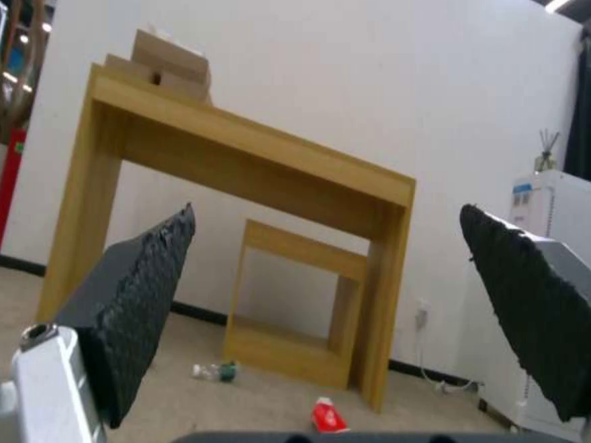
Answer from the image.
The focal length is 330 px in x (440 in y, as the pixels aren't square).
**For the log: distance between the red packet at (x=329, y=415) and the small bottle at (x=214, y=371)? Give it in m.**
~0.428 m

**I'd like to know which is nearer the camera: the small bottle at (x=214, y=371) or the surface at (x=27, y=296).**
the small bottle at (x=214, y=371)

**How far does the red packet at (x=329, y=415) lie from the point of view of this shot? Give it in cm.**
~105.8 cm

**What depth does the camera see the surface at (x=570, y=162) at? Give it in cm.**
~214.3 cm

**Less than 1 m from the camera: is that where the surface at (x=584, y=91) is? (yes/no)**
no

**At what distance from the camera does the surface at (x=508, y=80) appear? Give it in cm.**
~212.2 cm

